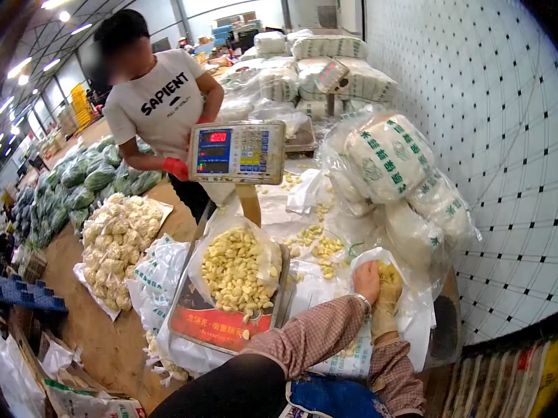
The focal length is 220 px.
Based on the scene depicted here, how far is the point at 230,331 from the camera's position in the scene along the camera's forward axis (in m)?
0.465

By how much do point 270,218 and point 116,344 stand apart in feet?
5.325

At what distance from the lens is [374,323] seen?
0.362 metres

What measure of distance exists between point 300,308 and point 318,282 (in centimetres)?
10.1

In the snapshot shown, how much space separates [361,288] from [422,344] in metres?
0.346

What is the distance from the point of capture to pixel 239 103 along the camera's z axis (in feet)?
3.974

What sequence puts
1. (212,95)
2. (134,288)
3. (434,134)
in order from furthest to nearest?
(434,134) → (134,288) → (212,95)

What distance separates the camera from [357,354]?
465 millimetres

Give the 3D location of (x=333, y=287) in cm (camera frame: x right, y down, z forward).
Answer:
(16.7, 24.1, 61.5)

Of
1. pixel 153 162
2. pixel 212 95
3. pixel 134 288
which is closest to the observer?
pixel 153 162

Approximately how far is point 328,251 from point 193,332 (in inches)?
18.80

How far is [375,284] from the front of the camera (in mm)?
394

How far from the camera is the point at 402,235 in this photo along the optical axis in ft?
1.846

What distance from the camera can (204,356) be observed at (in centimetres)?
49.4

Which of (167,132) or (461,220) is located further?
(167,132)

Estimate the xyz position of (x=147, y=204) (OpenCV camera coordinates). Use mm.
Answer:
(-1295, -63, 1829)

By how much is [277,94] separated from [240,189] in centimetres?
86.9

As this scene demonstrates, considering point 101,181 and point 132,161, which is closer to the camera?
point 132,161

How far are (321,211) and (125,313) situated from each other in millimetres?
1673

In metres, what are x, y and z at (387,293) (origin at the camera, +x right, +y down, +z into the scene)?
(0.230, 0.174, 0.385)

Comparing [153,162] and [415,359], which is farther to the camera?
[153,162]

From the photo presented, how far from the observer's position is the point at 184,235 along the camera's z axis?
177.6 centimetres

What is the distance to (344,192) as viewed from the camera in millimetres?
732
